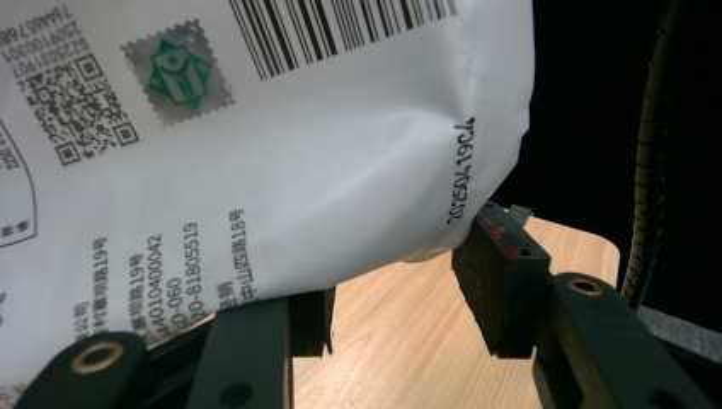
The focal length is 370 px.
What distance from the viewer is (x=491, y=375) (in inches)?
8.73

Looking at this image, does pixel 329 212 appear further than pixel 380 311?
No

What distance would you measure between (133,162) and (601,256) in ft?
1.219

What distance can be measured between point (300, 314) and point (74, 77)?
6.0 centimetres

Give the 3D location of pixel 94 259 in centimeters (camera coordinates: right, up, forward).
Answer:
(-5.1, -1.1, 7.0)

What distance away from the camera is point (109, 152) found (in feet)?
0.231

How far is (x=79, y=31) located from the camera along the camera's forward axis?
6.3 cm

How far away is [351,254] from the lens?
6.5 cm

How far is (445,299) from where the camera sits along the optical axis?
0.279 metres

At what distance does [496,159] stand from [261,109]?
45mm

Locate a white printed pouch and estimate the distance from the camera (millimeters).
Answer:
(281, 161), 67 millimeters

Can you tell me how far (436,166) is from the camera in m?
0.064

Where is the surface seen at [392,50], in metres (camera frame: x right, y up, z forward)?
(0.005, 0.026, 0.061)

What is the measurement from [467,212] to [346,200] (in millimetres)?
26

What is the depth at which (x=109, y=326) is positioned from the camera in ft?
0.216

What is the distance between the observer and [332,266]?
65mm
